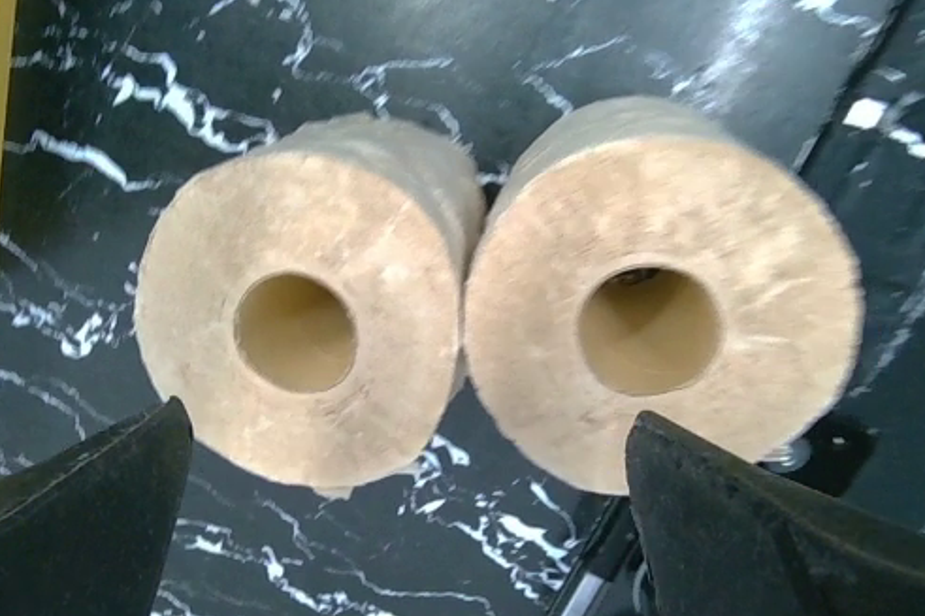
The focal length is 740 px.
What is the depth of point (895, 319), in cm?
30.1
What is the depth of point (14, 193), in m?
0.350
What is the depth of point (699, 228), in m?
0.198
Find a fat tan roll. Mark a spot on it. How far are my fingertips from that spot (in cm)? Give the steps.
Where the fingertips would meet: at (403, 422), depth ≈ 14.9 cm
Fat tan roll: at (671, 291), depth ≈ 24.6 cm
Ahead = object depth - fingertip depth = 24.6 - 14.9 = 9.7 cm
Right of the fingertips ≈ 8.8 cm
Down from the fingertips ≈ -3.1 cm
Total distance = √(ahead² + right² + down²) = √(9.7² + 8.8² + (-3.1)²) = 13.5 cm
